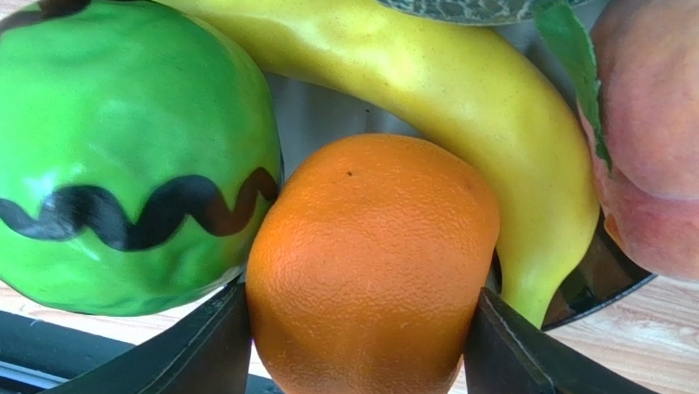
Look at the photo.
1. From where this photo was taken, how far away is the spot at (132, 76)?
0.116 m
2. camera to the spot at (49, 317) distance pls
0.240 m
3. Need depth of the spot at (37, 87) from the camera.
0.111 m
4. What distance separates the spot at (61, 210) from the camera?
0.109 m
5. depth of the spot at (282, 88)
0.196 m
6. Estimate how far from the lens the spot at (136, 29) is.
0.122 m
